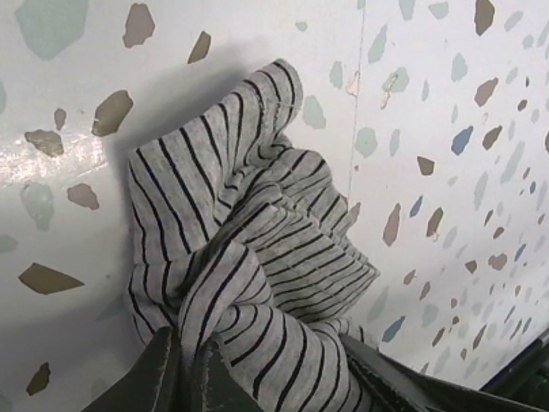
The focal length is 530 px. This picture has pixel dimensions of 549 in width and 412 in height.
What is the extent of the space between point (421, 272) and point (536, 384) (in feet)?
0.89

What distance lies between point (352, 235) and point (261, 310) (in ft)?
0.30

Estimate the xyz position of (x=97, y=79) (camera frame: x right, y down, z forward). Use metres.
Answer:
(-0.044, -0.032, 0.131)

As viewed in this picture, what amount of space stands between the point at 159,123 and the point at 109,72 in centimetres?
2.0

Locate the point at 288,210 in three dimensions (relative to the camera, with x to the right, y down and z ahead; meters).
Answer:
(0.004, 0.001, 0.165)

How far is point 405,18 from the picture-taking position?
0.700 feet

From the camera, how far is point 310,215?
0.18m

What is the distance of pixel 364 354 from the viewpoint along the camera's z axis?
170mm

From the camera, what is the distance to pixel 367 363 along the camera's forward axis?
16.3 centimetres

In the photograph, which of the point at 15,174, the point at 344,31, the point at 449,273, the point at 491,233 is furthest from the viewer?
the point at 491,233

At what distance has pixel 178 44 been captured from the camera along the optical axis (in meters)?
0.14

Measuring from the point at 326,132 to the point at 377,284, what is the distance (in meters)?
0.09

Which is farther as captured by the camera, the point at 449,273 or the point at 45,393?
the point at 449,273

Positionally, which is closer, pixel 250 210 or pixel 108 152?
pixel 108 152

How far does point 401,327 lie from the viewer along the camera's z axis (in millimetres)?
293

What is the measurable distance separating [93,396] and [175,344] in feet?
0.18

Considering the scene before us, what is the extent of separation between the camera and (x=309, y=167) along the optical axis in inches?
6.89

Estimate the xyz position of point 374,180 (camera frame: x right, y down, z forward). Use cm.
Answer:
(4.2, -1.0, 23.1)

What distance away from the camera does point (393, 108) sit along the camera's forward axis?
0.23m

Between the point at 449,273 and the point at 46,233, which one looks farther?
the point at 449,273

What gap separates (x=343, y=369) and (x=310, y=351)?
14 millimetres

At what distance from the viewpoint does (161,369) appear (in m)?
0.10

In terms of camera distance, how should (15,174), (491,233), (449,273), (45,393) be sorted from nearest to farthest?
(15,174), (45,393), (449,273), (491,233)
